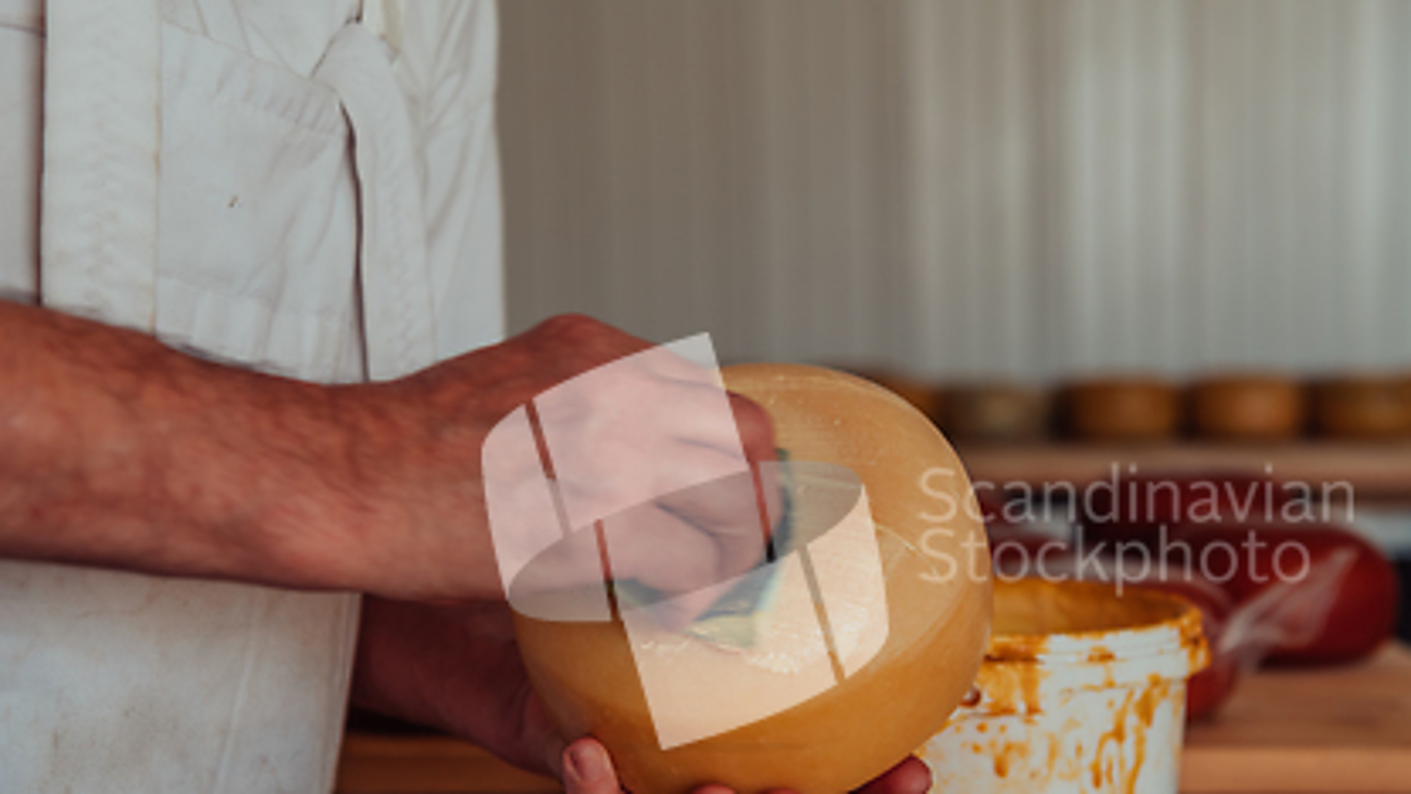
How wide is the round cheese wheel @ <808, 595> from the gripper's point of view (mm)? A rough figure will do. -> 164 millimetres or so.
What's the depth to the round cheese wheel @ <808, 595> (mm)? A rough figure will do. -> Around 712 millimetres.
